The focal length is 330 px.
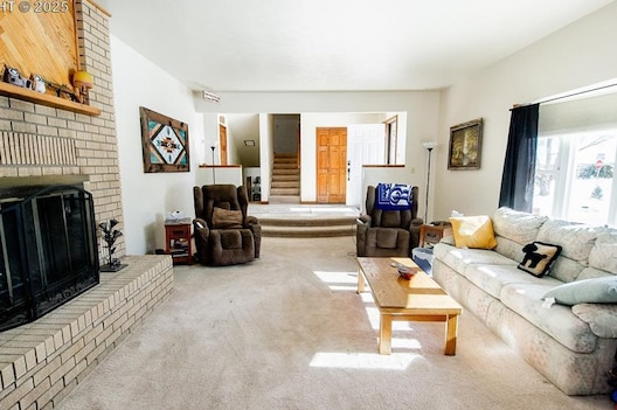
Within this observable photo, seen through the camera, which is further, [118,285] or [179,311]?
[179,311]

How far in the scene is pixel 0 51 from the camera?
193cm

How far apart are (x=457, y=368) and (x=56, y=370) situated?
7.39 ft

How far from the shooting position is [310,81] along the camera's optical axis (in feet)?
17.0

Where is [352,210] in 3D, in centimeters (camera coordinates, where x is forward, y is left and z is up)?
(709, -93, -14)

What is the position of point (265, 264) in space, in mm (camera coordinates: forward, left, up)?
(4140, 548, -766)

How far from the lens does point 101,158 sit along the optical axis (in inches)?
111

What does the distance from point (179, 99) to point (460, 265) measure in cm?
463

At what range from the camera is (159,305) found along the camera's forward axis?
2.85m

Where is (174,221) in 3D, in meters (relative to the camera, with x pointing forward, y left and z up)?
(4.10, 1.70, -0.21)

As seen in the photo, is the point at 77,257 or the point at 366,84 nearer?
the point at 77,257

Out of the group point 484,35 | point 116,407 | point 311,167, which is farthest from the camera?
point 311,167

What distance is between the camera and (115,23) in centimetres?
308

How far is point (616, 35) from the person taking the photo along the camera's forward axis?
271 cm

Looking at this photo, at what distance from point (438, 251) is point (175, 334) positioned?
2674 millimetres

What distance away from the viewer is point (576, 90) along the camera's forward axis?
121 inches

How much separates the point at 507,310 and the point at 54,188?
315 cm

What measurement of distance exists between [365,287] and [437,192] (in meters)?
3.57

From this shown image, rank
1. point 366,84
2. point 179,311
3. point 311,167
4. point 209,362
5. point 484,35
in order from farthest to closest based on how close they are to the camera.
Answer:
1. point 311,167
2. point 366,84
3. point 484,35
4. point 179,311
5. point 209,362

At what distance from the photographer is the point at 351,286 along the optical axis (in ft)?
11.0

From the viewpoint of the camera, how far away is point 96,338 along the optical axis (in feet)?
6.47

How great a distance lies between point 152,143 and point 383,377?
379 centimetres
